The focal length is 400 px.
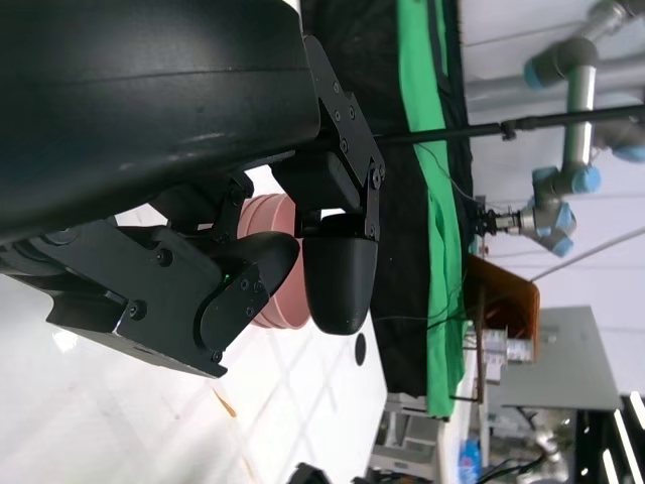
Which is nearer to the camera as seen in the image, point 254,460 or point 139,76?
point 139,76

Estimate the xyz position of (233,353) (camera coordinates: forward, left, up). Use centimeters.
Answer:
(38.9, 9.2, -10.9)

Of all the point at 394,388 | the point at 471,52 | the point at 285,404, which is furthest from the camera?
the point at 471,52

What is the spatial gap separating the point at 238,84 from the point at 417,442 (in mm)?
2752

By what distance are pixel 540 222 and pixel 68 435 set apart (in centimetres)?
121.0

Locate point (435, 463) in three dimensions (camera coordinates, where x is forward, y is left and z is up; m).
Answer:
(1.128, -0.307, -0.630)

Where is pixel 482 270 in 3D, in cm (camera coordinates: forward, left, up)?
(116.7, -45.2, -8.4)

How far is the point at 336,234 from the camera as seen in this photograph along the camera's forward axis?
140 millimetres

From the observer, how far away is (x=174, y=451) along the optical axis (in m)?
0.317

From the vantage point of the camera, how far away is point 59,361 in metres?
0.239

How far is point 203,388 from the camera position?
0.349m

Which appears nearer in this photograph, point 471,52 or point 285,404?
point 285,404

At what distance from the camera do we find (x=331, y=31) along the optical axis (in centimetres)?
75.6

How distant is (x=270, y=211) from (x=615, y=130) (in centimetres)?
146.1

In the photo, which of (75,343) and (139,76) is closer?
(139,76)

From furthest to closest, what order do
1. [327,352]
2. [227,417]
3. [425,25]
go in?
[425,25] → [327,352] → [227,417]

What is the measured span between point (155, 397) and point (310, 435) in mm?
279

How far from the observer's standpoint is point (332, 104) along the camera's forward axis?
4.38 inches

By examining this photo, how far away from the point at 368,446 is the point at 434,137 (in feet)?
1.939

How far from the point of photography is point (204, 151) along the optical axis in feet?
0.227

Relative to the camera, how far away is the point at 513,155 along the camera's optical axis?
164.1 centimetres

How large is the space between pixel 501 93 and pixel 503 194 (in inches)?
16.24

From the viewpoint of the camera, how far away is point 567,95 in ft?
3.566
